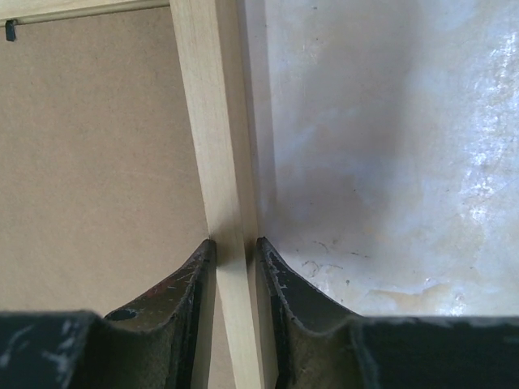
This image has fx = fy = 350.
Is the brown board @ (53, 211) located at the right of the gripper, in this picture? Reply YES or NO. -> NO
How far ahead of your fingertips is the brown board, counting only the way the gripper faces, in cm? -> 3.9 centimeters
